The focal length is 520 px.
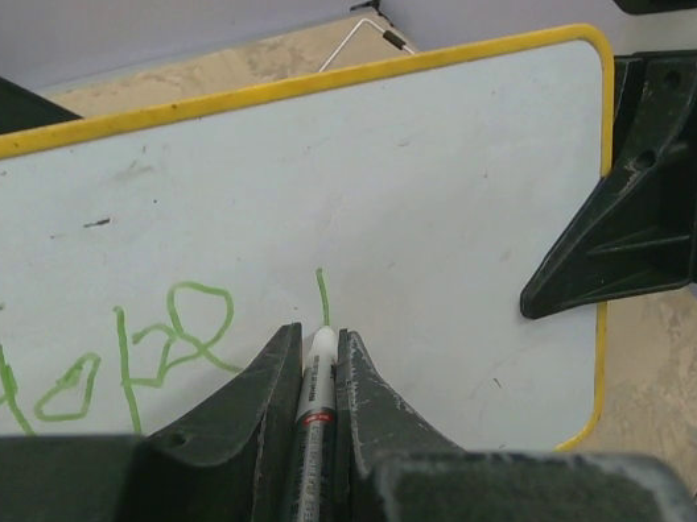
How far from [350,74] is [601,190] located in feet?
0.41

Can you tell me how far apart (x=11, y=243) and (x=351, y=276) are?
0.358ft

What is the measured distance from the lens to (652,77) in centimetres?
21.5

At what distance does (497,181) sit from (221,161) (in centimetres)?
10.8

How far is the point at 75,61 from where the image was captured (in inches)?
22.84

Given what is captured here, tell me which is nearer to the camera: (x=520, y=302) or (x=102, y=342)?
(x=102, y=342)

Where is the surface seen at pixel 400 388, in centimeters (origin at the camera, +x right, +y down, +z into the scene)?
(2.2, 5.3, 21.3)

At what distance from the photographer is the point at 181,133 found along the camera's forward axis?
161 mm

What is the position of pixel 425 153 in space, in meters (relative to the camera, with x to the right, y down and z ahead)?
(0.029, -0.040, 0.193)

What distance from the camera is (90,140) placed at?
0.15 meters

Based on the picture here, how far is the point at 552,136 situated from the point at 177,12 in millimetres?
558

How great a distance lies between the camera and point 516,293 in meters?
0.23

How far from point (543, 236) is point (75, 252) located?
180 millimetres

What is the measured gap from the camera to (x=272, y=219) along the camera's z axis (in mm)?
178

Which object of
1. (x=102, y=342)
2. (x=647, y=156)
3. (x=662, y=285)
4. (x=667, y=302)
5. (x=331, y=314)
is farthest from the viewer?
(x=667, y=302)

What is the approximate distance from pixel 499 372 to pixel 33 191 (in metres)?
0.20

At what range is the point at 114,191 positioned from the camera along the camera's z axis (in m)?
0.15

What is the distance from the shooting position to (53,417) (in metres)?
0.16

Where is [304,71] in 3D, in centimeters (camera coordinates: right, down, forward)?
(-5.8, -24.7, 66.7)

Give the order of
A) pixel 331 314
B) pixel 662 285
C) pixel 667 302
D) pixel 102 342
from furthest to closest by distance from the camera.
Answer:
pixel 667 302, pixel 662 285, pixel 331 314, pixel 102 342

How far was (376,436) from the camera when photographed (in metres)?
0.08

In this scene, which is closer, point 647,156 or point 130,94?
point 647,156

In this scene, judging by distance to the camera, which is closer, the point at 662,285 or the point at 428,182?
the point at 428,182
